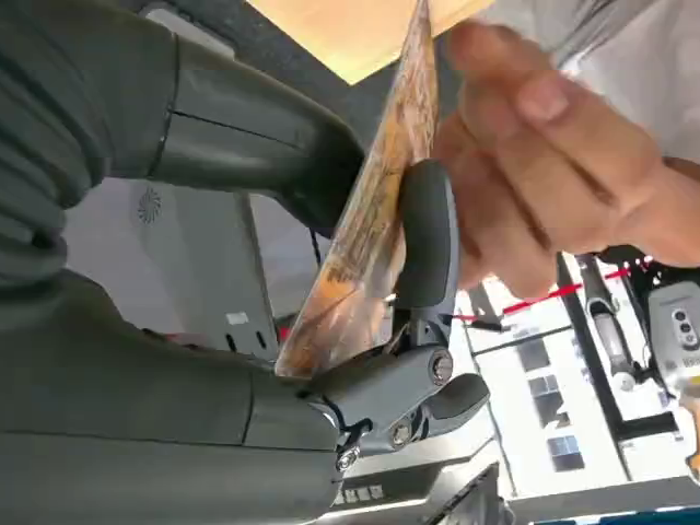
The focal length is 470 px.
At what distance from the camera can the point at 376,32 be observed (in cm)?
50.7

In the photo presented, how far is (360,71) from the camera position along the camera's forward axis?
21.93 inches

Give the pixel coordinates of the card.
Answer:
[363, 229]

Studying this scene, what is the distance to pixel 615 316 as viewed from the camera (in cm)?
173.9

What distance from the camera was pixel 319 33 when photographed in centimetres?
48.8

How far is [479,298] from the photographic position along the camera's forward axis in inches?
140.10

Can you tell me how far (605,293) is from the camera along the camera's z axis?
176.2 centimetres
